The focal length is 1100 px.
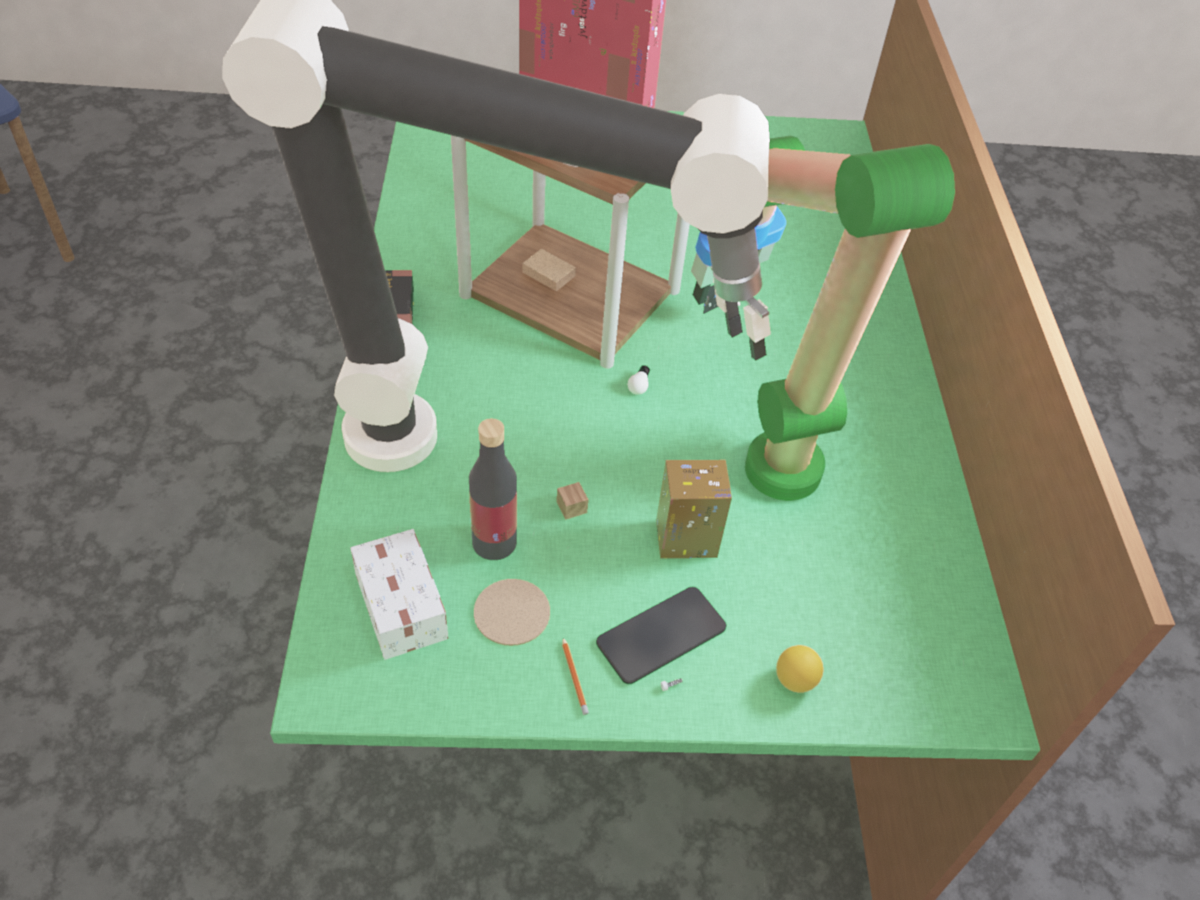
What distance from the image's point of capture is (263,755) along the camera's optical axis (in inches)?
81.10

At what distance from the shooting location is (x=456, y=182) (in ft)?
5.254

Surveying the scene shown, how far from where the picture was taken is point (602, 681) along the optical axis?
1.342 metres

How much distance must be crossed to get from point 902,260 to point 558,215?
0.604 metres

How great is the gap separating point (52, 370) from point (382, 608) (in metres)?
1.756

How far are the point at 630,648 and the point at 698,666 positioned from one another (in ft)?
0.287

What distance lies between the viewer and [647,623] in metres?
1.389

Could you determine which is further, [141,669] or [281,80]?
[141,669]

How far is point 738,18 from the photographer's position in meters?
3.229

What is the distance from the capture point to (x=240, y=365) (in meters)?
2.705

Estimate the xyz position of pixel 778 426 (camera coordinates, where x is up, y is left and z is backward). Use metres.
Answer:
(0.031, -0.235, -1.441)

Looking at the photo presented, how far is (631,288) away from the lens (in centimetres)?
178.8

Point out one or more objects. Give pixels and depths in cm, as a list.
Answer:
- coaster (511, 612): 139.3 cm
- bottle (493, 496): 134.3 cm

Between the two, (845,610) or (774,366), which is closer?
(845,610)

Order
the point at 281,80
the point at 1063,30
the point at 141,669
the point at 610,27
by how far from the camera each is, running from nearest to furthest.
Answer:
the point at 281,80 → the point at 610,27 → the point at 141,669 → the point at 1063,30

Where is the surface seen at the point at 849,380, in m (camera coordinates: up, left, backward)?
(0.108, -0.388, -1.703)

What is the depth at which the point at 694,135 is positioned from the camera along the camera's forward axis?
112.9 centimetres

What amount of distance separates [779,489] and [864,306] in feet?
1.149
